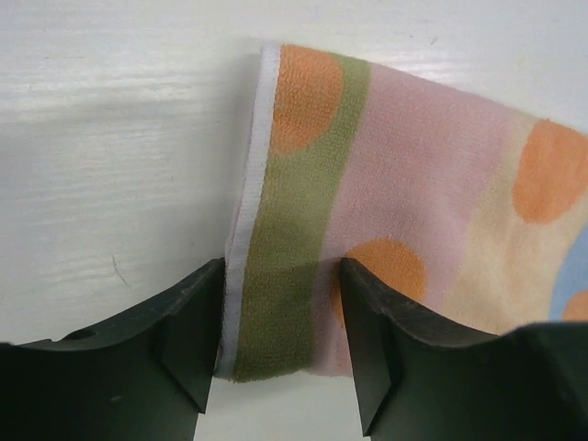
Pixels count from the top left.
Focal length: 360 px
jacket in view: No.
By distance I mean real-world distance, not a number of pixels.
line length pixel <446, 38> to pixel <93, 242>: 16.1 cm.
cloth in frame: Yes.
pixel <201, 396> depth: 11.4 cm.
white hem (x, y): <235, 266>
